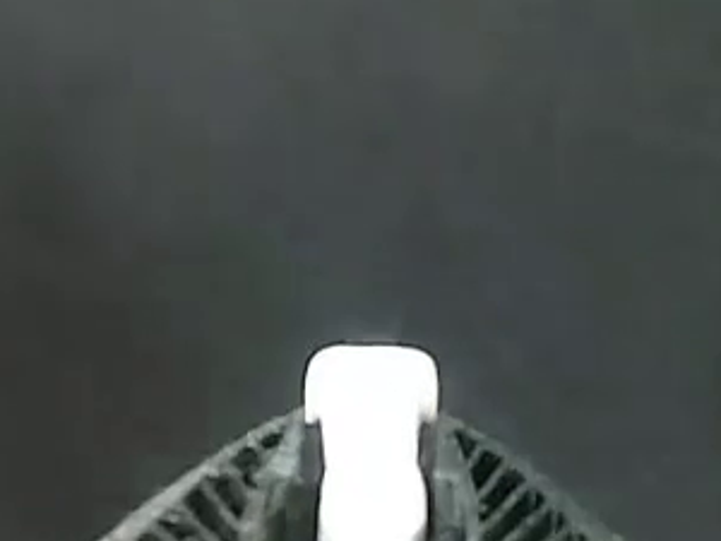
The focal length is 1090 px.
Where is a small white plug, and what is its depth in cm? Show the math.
Location: (371, 520)
Opposite edges: (318, 531), (426, 531)
Span in pixels = 426 - 318 = 108 px
Physical span ≈ 1.2 cm
Distance = focal length · physical span / span in pixels = 1090 · 1.2 / 108 = 12.1 cm
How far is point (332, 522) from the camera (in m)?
0.12
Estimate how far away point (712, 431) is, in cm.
22.6
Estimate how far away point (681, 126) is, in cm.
23.0
